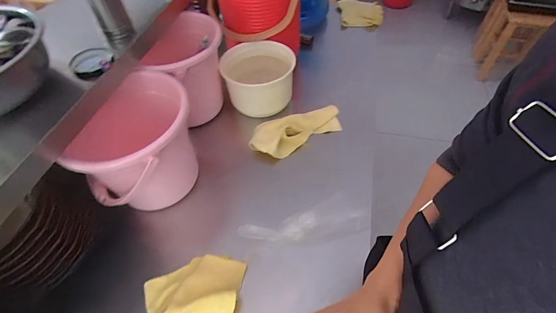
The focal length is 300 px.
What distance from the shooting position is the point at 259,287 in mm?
580

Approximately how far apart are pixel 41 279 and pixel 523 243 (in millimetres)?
634

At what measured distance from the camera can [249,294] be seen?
57.9 cm

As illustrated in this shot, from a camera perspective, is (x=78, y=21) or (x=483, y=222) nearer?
(x=483, y=222)

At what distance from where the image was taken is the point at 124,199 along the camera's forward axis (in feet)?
1.831

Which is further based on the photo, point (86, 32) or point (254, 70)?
point (254, 70)

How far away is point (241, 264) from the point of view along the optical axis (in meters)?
0.579

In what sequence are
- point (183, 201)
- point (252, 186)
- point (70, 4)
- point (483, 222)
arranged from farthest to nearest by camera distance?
point (252, 186), point (183, 201), point (70, 4), point (483, 222)

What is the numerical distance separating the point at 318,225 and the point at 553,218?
48.9cm

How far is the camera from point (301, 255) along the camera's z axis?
59.0cm

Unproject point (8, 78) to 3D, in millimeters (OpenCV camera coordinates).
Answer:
(-427, -123, 469)

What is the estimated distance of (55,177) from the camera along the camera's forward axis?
21.68 inches

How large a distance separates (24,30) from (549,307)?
68.5cm

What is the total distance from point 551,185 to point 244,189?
76.7 cm

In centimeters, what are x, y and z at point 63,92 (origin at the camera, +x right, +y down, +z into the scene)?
(-37.9, -11.4, 52.2)

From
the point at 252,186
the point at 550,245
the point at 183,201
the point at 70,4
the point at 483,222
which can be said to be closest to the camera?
the point at 550,245

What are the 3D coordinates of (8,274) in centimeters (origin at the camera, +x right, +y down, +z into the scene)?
(-41.4, 18.1, 45.3)

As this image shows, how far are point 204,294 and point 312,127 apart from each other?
19.24 inches

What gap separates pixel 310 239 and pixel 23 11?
641 millimetres

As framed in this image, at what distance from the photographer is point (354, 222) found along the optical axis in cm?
63.1

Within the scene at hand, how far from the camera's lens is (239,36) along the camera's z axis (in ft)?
2.812

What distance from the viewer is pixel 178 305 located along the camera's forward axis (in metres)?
0.499

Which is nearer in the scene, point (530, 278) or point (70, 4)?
point (530, 278)
